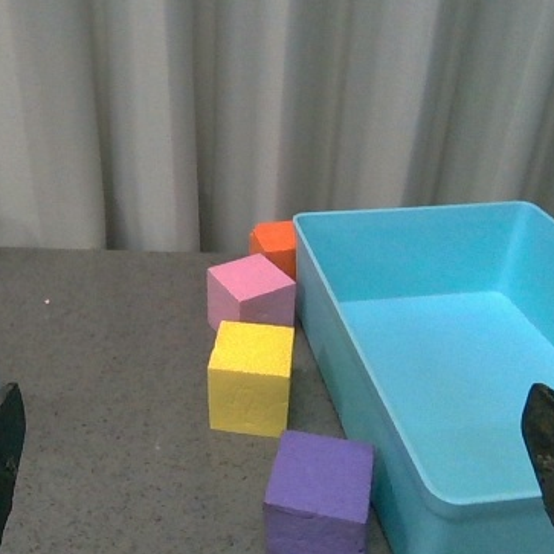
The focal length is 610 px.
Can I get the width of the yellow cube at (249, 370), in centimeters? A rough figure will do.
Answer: It measures about 6 cm.
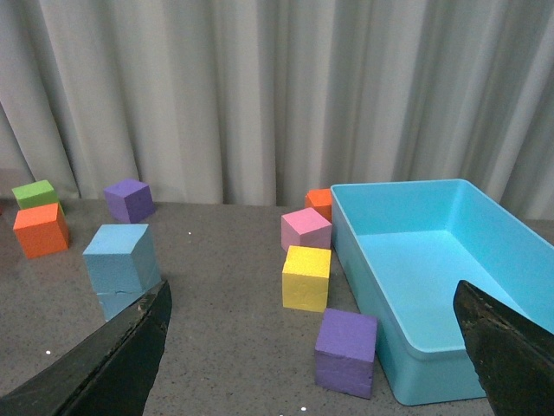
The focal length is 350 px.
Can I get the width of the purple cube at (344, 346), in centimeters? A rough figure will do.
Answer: It measures about 6 cm.
